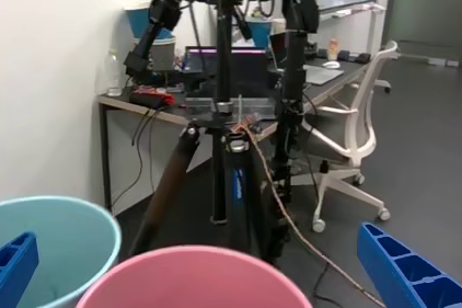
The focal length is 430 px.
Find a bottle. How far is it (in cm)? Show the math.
Location: (111, 75)
Edges: (110, 49), (110, 95)
Apparent size = 95 - 49 = 46 px
Physical size ≈ 20.7 cm
Distance = focal length · physical size / apparent size = 430 · 20.7 / 46 = 193.5 cm
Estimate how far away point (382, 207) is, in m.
2.278
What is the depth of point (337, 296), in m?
1.770
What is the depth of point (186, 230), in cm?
216.7
